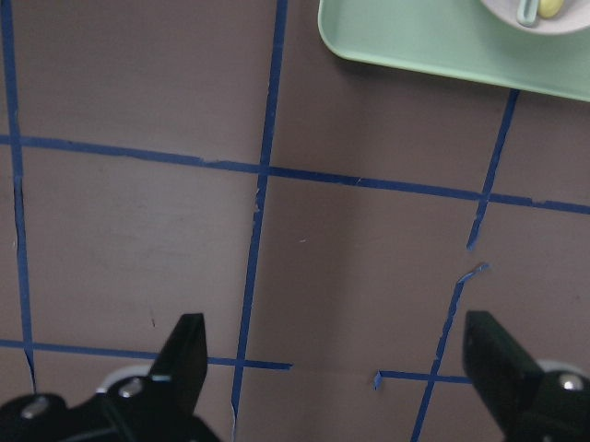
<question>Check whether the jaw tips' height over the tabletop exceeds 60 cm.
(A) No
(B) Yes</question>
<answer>A</answer>
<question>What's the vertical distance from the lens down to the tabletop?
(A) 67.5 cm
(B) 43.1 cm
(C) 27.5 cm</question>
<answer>B</answer>
